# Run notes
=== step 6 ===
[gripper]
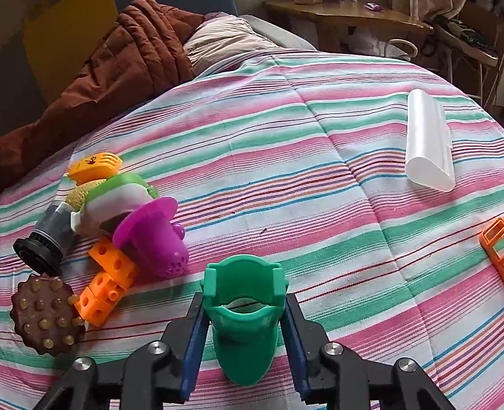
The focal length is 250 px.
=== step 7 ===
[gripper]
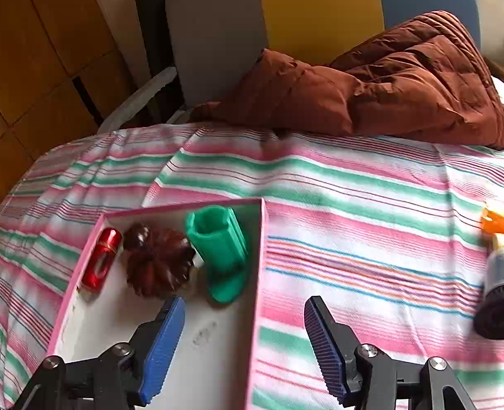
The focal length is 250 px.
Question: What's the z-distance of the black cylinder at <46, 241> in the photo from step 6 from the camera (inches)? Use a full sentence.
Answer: Seen from the camera, the black cylinder at <46, 241> in the photo from step 6 lies at a depth of 6.5 inches.

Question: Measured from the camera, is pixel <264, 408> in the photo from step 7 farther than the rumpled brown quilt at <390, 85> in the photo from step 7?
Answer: no

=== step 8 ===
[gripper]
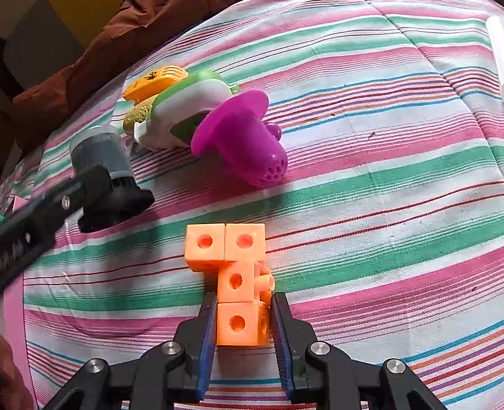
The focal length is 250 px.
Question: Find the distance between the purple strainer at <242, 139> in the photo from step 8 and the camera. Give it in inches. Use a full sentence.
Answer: The image puts the purple strainer at <242, 139> in the photo from step 8 at a depth of 5.3 inches.

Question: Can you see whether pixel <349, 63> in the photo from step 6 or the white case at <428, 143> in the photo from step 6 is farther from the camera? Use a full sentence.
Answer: Comparing the white case at <428, 143> in the photo from step 6 and pixel <349, 63> in the photo from step 6, the more distant object is pixel <349, 63> in the photo from step 6.

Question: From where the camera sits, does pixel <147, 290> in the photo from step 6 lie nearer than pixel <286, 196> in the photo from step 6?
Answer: yes

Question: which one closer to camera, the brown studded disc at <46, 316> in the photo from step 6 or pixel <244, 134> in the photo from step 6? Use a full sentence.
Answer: Comparing the brown studded disc at <46, 316> in the photo from step 6 with pixel <244, 134> in the photo from step 6, the nearer to the camera is the brown studded disc at <46, 316> in the photo from step 6.

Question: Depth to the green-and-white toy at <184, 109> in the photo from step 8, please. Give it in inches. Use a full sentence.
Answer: Seen from the camera, the green-and-white toy at <184, 109> in the photo from step 8 lies at a depth of 5.8 inches.

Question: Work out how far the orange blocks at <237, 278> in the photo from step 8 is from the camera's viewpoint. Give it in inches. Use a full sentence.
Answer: Measured from the camera, the orange blocks at <237, 278> in the photo from step 8 is 4.5 inches away.

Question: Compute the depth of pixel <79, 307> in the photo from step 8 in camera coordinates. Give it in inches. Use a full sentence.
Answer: By my estimate, pixel <79, 307> in the photo from step 8 is 6.5 inches from the camera.

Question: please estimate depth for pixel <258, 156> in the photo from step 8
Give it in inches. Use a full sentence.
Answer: The camera sees pixel <258, 156> in the photo from step 8 at a depth of 5.3 inches.

